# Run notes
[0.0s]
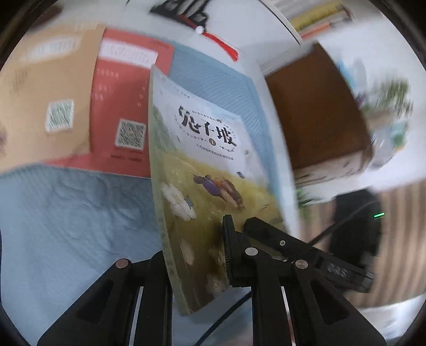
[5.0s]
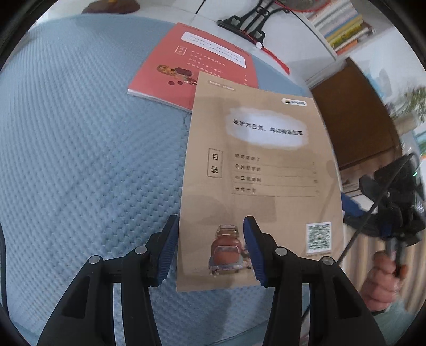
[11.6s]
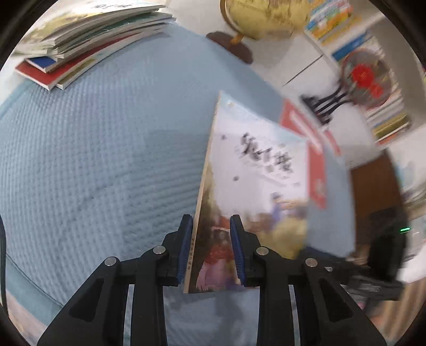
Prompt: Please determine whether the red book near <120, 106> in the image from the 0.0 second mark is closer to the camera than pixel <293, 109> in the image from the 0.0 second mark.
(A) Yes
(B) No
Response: (A)

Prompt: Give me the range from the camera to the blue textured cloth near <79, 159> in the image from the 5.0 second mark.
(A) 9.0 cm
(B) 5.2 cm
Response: (A)

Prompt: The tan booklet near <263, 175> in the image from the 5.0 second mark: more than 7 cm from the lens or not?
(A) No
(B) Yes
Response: (B)

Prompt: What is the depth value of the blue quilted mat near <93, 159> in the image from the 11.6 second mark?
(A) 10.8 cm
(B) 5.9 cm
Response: (A)

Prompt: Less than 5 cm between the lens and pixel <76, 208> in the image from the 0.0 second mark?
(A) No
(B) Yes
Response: (A)

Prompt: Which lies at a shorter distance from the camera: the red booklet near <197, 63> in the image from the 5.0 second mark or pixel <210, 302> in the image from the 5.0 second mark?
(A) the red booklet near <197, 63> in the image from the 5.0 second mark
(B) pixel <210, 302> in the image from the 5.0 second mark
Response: (B)

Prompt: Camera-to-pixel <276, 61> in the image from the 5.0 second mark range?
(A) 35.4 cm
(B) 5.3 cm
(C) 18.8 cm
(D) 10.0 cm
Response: (A)

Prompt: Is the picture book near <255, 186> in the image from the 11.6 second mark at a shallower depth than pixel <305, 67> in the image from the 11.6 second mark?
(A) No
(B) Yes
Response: (B)

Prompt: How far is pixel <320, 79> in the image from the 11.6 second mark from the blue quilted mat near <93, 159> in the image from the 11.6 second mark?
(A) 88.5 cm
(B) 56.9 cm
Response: (B)

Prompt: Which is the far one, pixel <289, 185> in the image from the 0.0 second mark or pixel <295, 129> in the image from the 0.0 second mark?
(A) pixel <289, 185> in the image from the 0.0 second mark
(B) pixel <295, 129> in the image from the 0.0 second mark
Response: (B)

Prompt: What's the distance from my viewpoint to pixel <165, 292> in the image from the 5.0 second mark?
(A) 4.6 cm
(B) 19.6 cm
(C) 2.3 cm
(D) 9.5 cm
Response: (D)

